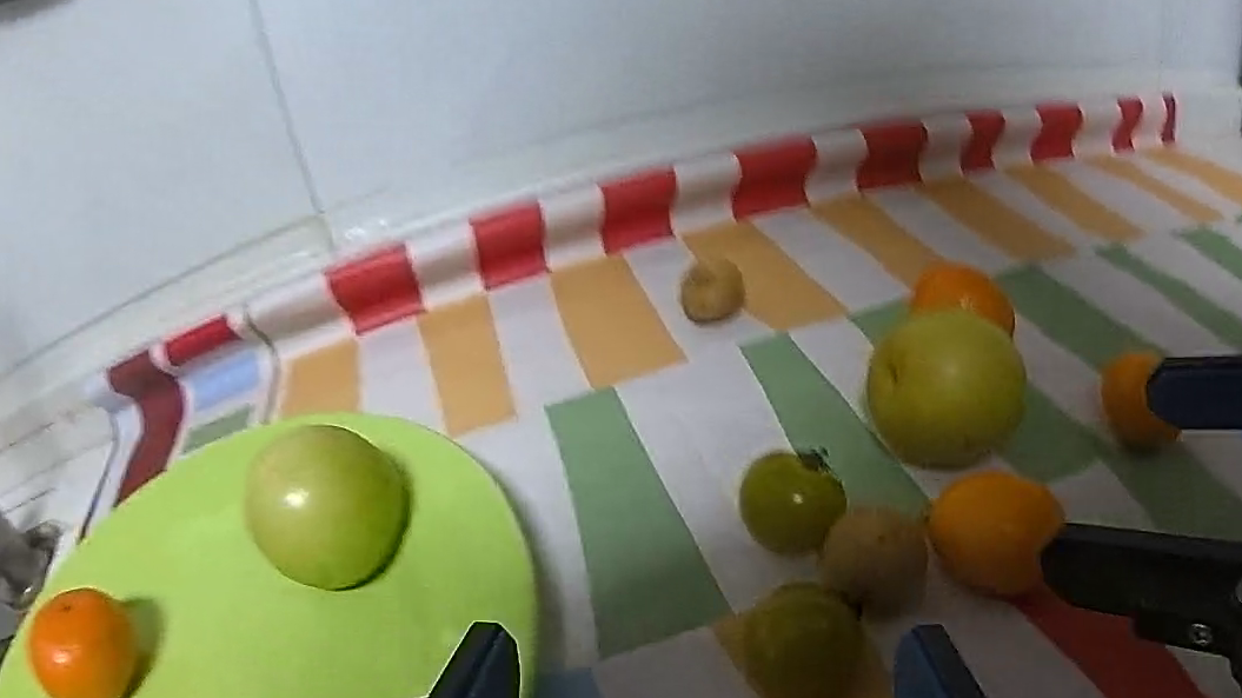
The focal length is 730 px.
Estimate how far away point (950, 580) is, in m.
0.189
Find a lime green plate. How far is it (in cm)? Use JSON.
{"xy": [265, 672], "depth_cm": 18.1}
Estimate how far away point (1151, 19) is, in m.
0.395
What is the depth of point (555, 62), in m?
0.306
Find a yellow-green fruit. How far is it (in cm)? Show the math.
Pixel: (802, 640)
Endpoints: (743, 647), (863, 647)
Size in pixels = 863 − 743 = 120 px
Actual size ≈ 2.8 cm
Distance = focal length × actual size ÷ size in pixels = 730 × 2.8 ÷ 120 = 17.0 cm
